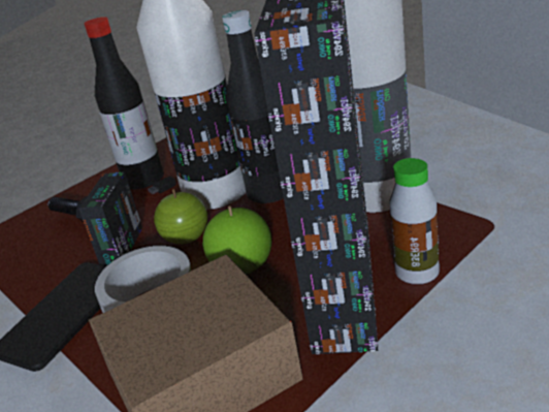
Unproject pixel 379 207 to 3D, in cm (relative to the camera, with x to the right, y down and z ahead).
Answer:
(12.0, 0.1, 71.6)

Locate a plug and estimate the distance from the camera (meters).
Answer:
(162, 185), 0.836 meters

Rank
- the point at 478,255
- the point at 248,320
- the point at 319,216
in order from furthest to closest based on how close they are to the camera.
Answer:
the point at 478,255, the point at 248,320, the point at 319,216

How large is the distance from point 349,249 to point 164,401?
0.584 feet

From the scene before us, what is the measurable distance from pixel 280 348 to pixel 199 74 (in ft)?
1.102

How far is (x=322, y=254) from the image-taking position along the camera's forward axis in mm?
491

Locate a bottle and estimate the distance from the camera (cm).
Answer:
[414, 222], 56.9 cm

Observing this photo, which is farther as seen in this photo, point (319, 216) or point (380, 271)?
point (380, 271)

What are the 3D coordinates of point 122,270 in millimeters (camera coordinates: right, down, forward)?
(-156, 65, 636)

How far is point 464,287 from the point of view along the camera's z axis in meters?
0.593

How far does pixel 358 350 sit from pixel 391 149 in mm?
237

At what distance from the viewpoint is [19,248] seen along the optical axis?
777 mm

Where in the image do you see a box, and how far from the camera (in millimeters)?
[319,152], 441 millimeters

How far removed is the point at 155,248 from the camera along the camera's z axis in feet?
2.110

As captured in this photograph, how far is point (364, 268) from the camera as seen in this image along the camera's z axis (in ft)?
1.626

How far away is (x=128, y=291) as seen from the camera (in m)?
0.650

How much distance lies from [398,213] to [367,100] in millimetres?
139

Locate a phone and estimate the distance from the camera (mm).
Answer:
(52, 321), 633 mm

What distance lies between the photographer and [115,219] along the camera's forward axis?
69.4 centimetres

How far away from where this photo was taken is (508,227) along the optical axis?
0.658 m
